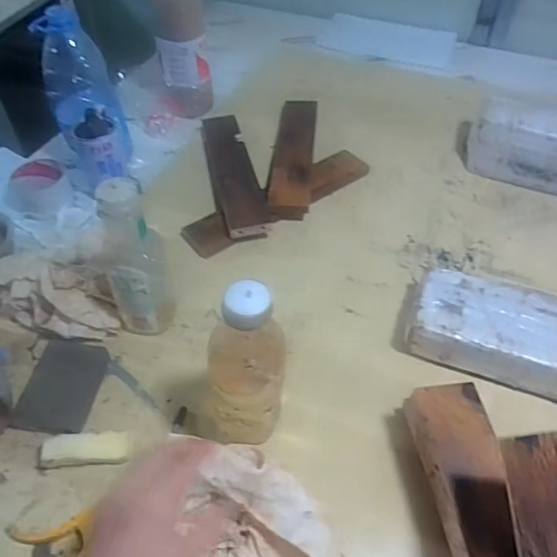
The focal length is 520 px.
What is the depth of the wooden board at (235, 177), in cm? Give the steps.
Edge pixels: (221, 116), (249, 238)
Physical size ≈ 19.4 cm
Size in pixels = √((249 − 221)² + (238 − 116)²) = 125 px
Depth = focal length × physical size ÷ size in pixels = 520 × 19.4 ÷ 125 = 80.7 cm
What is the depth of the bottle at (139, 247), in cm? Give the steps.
Edge pixels: (121, 177), (150, 335)
Physical size ≈ 17.5 cm
Size in pixels = √((150 − 121)² + (335 − 177)²) = 161 px
Depth = focal length × physical size ÷ size in pixels = 520 × 17.5 ÷ 161 = 56.5 cm
